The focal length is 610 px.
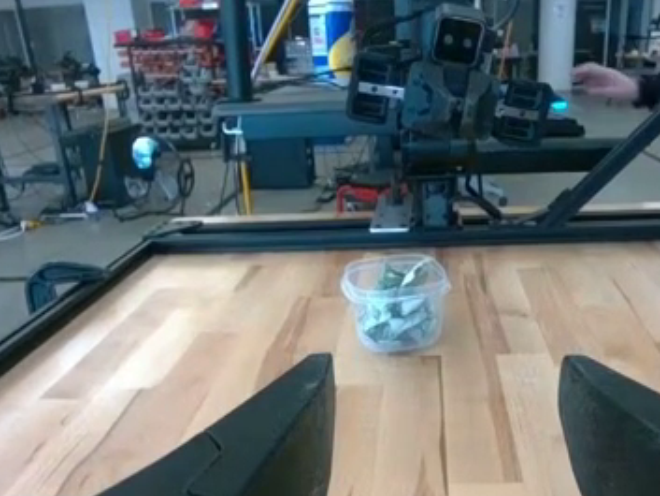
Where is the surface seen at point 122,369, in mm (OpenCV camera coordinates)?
(-163, 97, 494)

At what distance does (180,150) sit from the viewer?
11.923 feet

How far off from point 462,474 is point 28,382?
338 millimetres

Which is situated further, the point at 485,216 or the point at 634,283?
the point at 485,216

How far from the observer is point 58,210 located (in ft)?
11.131

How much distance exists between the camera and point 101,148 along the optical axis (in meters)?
3.327

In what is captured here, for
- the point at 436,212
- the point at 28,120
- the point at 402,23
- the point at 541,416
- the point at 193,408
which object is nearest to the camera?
the point at 541,416

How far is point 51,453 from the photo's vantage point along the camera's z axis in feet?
1.314

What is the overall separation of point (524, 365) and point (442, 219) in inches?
11.66

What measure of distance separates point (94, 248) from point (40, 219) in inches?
23.69

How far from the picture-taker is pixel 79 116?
3.625 meters

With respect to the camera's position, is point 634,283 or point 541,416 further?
point 634,283

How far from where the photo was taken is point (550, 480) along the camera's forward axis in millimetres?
333

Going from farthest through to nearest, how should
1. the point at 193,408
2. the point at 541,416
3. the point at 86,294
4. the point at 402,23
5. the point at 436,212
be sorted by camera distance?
1. the point at 436,212
2. the point at 86,294
3. the point at 402,23
4. the point at 193,408
5. the point at 541,416

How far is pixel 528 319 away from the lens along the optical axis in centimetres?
50.5

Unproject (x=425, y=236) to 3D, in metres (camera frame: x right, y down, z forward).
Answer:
(0.110, -0.013, 0.689)

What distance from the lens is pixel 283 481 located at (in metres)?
0.072

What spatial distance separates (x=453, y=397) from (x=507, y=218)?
1.190 ft

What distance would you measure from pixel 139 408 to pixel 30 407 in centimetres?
7.9

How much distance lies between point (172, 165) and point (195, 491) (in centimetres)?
359.4

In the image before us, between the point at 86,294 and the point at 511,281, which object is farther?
the point at 86,294

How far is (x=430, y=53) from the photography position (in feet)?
1.691

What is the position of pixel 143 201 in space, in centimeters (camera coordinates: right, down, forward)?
(-99.9, -24.9, 341.0)
